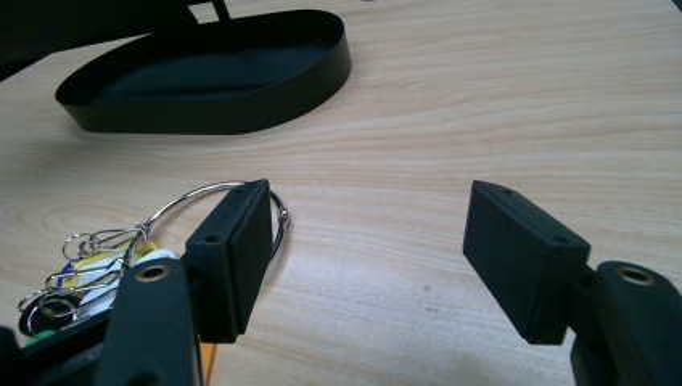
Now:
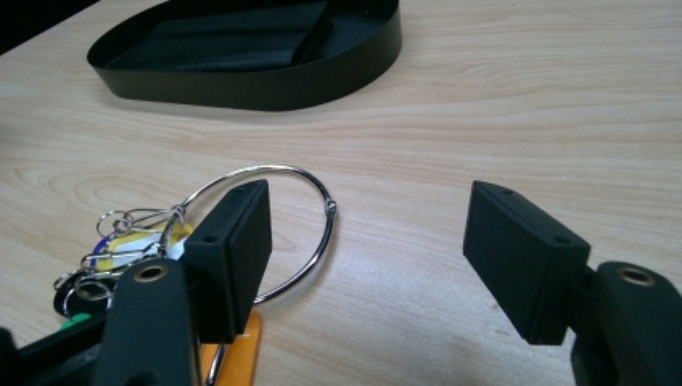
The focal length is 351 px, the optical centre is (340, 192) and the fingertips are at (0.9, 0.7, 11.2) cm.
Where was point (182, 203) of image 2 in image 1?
[146, 222]
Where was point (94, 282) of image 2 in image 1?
[58, 299]
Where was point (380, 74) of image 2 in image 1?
[332, 95]
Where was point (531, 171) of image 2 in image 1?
[461, 169]
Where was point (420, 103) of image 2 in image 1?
[366, 118]
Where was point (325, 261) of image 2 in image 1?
[278, 262]
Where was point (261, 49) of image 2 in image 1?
[222, 78]
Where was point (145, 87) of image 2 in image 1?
[113, 120]
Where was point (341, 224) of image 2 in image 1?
[293, 229]
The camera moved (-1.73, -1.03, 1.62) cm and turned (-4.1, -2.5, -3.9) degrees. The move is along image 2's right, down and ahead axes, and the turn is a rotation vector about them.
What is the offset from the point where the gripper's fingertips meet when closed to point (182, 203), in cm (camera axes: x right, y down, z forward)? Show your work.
Match in image 1: (146, 222)
Lens distortion: small
Without the rotation = (146, 222) rotated by (4.1, 2.5, 3.9) degrees = (165, 184)
Shift in y = 184 - 203 = -19 px
Pixels from centre = 184 - 192 = -8 px
Depth = (focal length * move down - pixels from centre * move ahead) / shift = (351 * (-1.03) - (-8) * 1.62) / (-19) = (-361.53 - (-12.96)) / (-19) = -348.57 / (-19) = 18.3 cm
Right of the camera = (x - centre x) * depth / focal length = (182 - 340) * 18.3 / 351 = -8.2 cm
Down from the camera = (y - centre y) * depth / focal length = (203 - 192) * 18.3 / 351 = 0.6 cm
Offset = (right, down, depth) - fingertips = (-8.2, 0.6, 18.3) - (0.9, 0.7, 11.2) = (-9.1, -0.1, 7.1) cm
Would closing now pinch that exact spot? no
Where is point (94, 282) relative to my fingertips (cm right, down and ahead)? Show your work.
Match in image 1: (58, 299)
Lens distortion: small
Without the rotation = (58, 299) rotated by (4.1, 2.5, 3.9) degrees = (81, 251)
Shift in y = 251 - 282 = -31 px
Pixels from centre = 251 - 192 = 59 px
Depth = (focal length * move down - pixels from centre * move ahead) / shift = (351 * (-1.03) - 59 * 1.62) / (-31) = (-361.53 - 95.58) / (-31) = -457.11 / (-31) = 14.7 cm
Right of the camera = (x - centre x) * depth / focal length = (94 - 340) * 14.7 / 351 = -10.3 cm
Down from the camera = (y - centre y) * depth / focal length = (282 - 192) * 14.7 / 351 = 3.8 cm
Offset = (right, down, depth) - fingertips = (-10.3, 3.8, 14.7) - (0.9, 0.7, 11.2) = (-11.2, 3.1, 3.5) cm
Would closing now pinch that exact spot? no
